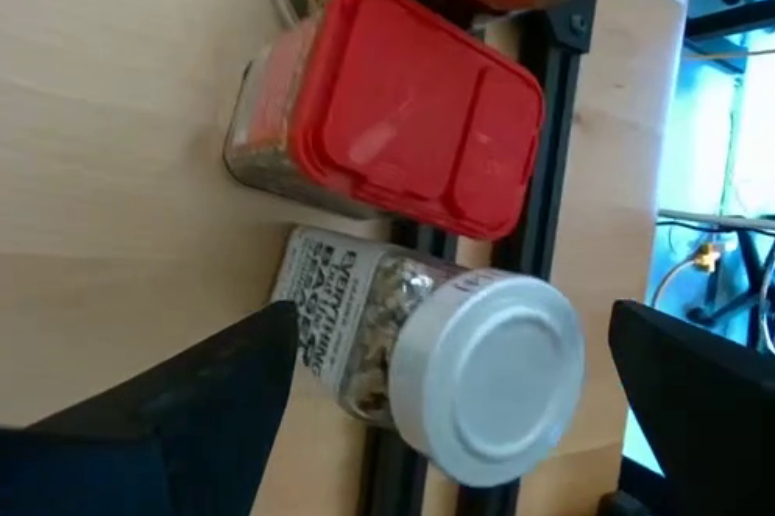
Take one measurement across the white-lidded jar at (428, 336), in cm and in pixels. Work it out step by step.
Actual size ≈ 3.9 cm
Edge pixels: (405, 438), (445, 263)
Size in the image = √((445 - 405)² + (438 - 263)²) = 180 px
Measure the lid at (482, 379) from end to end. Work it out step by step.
Actual size ≈ 4.3 cm
Edge pixels: (431, 458), (547, 283)
Size in the image = √((547 - 431)² + (458 - 283)²) = 210 px
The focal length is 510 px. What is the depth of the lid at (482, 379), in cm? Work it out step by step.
Depth = focal length · actual size / size in the image = 510 · 4.3 / 210 = 10.4 cm
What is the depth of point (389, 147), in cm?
11.5
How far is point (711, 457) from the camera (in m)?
0.08
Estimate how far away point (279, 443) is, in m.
0.19
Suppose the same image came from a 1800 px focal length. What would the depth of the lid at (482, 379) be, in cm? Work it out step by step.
Depth = focal length · actual size / size in the image = 1800 · 4.3 / 210 = 36.9 cm
